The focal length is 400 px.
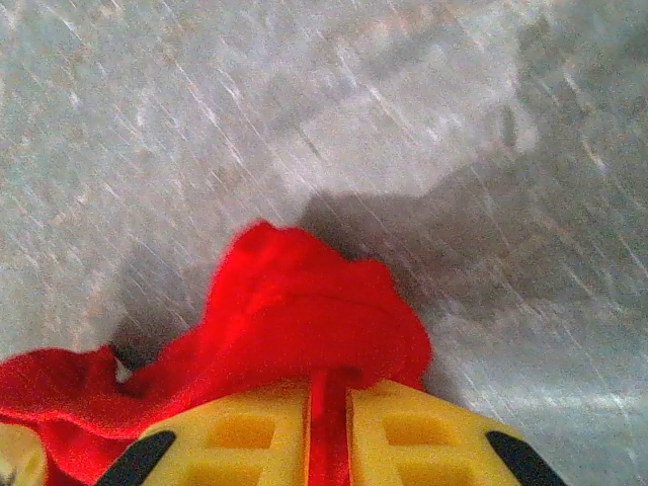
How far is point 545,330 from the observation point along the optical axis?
0.305 ft

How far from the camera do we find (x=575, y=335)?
3.53 inches

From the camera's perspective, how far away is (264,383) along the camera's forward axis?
0.266 ft

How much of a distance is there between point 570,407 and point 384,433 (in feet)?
0.20

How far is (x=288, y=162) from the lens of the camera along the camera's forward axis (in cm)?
11.3

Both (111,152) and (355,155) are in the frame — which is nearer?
(355,155)

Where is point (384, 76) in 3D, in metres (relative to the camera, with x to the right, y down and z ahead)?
(0.013, -0.038, 0.091)

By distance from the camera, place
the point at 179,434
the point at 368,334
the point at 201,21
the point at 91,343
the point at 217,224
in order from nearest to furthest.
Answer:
the point at 179,434
the point at 368,334
the point at 201,21
the point at 217,224
the point at 91,343

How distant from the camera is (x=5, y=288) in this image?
0.27 meters

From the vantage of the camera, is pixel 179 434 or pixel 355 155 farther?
pixel 355 155

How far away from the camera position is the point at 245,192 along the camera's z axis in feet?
0.41

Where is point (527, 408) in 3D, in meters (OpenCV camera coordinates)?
(0.052, 0.044, 0.103)

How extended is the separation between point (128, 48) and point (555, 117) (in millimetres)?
128

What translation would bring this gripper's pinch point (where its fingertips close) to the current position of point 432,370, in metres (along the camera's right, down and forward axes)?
(0.030, 0.002, 0.020)

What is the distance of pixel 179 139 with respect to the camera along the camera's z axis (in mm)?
131

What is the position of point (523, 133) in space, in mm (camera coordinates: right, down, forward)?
(40, -22, 81)

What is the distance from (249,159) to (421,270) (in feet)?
0.20

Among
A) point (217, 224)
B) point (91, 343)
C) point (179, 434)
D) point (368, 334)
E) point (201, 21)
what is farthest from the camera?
point (91, 343)

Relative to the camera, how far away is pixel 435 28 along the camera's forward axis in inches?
3.23

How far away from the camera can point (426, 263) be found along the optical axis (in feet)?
0.34

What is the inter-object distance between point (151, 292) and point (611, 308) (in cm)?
16.6

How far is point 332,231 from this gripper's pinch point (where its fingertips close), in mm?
43

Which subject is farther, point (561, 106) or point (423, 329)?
point (423, 329)

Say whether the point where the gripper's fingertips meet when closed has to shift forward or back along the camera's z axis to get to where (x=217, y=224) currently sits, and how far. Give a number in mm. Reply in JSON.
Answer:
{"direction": "forward", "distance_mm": 43}

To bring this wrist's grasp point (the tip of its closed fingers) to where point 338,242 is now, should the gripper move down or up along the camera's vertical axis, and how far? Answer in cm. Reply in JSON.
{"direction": "up", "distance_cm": 3.4}

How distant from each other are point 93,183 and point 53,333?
142mm

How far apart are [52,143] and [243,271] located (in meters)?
0.12
